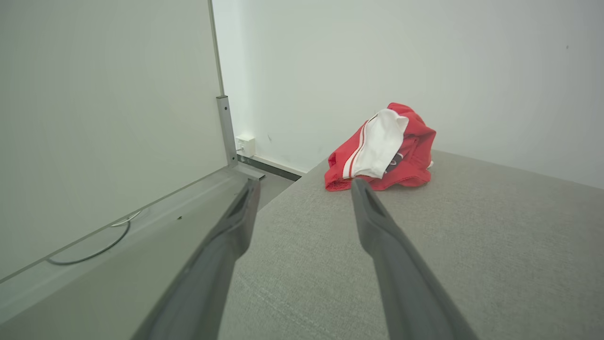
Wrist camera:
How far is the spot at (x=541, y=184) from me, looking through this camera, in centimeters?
36.4 cm.
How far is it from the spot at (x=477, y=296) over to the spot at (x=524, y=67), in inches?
22.8 in.
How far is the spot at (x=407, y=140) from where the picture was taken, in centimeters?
34.4 cm.
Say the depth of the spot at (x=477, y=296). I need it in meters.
0.220 m.
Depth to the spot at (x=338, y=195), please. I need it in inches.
14.5 in.
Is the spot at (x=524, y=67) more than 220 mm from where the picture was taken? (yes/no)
Yes.
